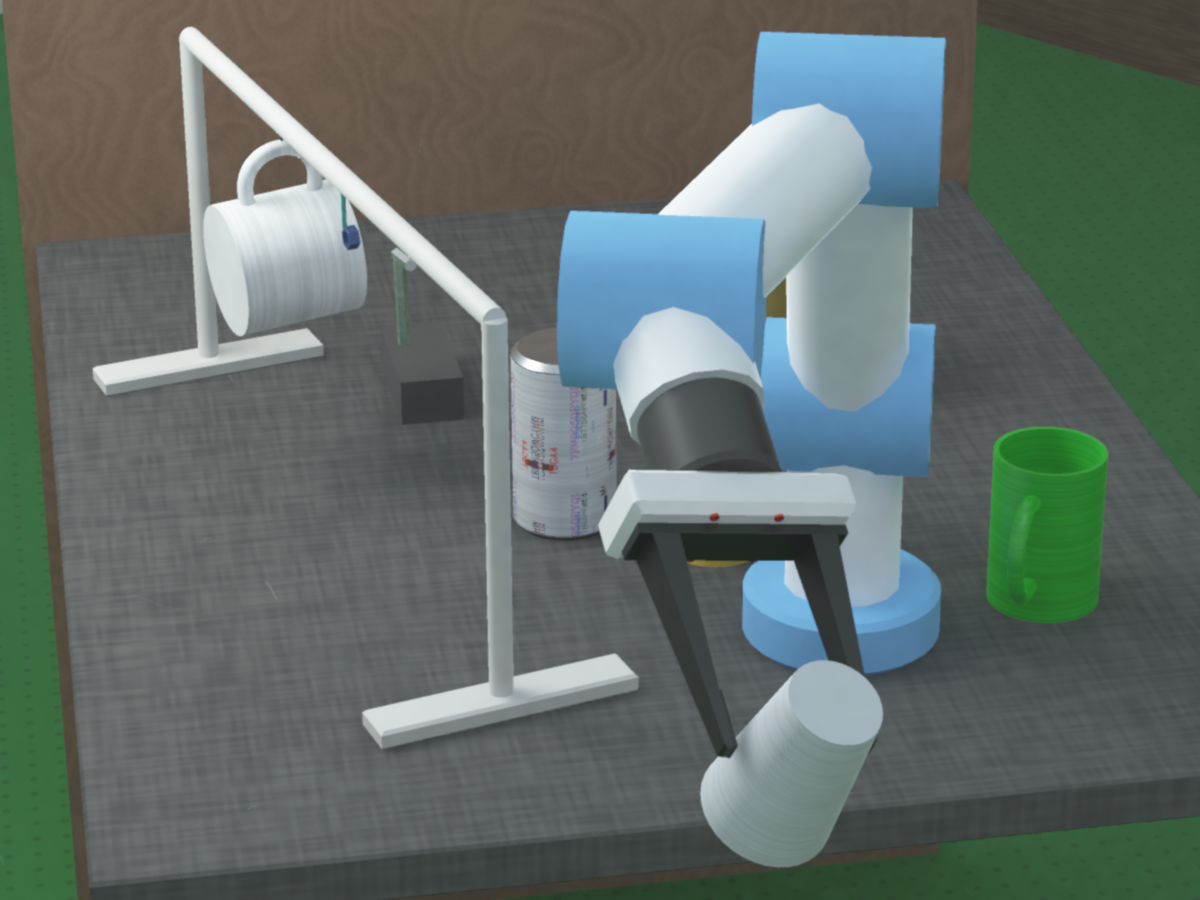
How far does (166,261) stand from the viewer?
2571mm

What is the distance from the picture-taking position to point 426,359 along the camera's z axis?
232.9 cm

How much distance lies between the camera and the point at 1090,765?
6.245 feet

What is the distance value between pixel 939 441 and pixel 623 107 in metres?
0.493

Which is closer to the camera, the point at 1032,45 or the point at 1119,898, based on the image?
the point at 1119,898

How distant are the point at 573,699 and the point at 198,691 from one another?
0.220 metres

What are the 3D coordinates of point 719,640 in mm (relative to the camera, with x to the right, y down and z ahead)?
(72, 114, 2035)

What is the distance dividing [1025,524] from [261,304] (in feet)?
1.648

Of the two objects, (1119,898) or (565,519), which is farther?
(1119,898)

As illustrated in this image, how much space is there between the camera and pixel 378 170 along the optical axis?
8.627 feet

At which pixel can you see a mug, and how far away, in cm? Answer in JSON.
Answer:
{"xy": [1046, 524], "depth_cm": 202.4}

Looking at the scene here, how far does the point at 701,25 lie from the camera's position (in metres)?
2.626

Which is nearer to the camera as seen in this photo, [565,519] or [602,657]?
[602,657]

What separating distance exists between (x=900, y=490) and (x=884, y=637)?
0.284 ft

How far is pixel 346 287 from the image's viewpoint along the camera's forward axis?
2158 mm

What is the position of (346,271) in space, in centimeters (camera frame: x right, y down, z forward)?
(-16.1, -11.3, 215.1)

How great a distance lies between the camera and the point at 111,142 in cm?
258.1

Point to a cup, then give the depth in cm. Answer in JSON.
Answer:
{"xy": [793, 766], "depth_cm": 153.0}

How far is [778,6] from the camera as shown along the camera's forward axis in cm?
263.1
